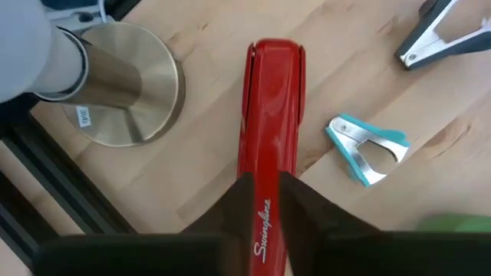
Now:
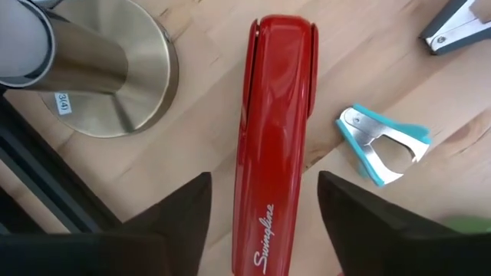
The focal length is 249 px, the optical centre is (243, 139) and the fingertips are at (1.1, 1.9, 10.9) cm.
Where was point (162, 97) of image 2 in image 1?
[170, 112]
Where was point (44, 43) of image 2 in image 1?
[79, 65]
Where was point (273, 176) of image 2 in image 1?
[269, 175]
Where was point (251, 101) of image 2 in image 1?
[249, 113]
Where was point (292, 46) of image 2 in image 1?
[283, 64]
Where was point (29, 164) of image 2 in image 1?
[51, 172]
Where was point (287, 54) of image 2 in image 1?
[279, 72]
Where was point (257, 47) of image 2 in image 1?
[253, 66]
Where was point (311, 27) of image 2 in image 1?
[299, 48]
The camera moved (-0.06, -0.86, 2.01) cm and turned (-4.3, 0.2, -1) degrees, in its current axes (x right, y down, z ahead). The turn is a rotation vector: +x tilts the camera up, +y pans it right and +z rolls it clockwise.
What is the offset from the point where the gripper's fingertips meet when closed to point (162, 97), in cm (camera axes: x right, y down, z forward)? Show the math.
Match in image 1: (170, 112)
Lens distortion: small
Corrected for the turn = (170, 112) rotated by (4.3, -0.2, 1) degrees = (169, 92)
Disparity in x = 169 - 162 = 7 px, too small to triangulate
Depth ≈ 16.6 cm
Right of the camera = (x - centre x) * depth / focal length = (162 - 243) * 16.6 / 249 = -5.4 cm
Down from the camera = (y - centre y) * depth / focal length = (97 - 139) * 16.6 / 249 = -2.8 cm
Offset = (right, down, depth) - fingertips = (-5.4, -2.8, 16.6) - (1.1, 1.9, 10.9) = (-6.5, -4.7, 5.7) cm
Between the fingers? no
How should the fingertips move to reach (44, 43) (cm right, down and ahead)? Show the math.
Match in image 1: (79, 65)
Lens distortion: small
Corrected for the turn = (79, 65) rotated by (4.3, -0.2, 1) degrees = (75, 41)
Disparity in x = 75 - 44 = 31 px
Pixels from centre = 75 - 243 = -168 px
Depth = (focal length * move right - pixels from centre * move ahead) / disparity = (249 * (-0.06) - (-168) * 2.01) / 31 = (-14.94 - (-337.68)) / 31 = 322.74 / 31 = 10.4 cm
Right of the camera = (x - centre x) * depth / focal length = (44 - 243) * 10.4 / 249 = -8.3 cm
Down from the camera = (y - centre y) * depth / focal length = (43 - 139) * 10.4 / 249 = -4.0 cm
Offset = (right, down, depth) - fingertips = (-8.3, -4.0, 10.4) - (1.1, 1.9, 10.9) = (-9.4, -5.9, -0.5) cm
Between the fingers? no
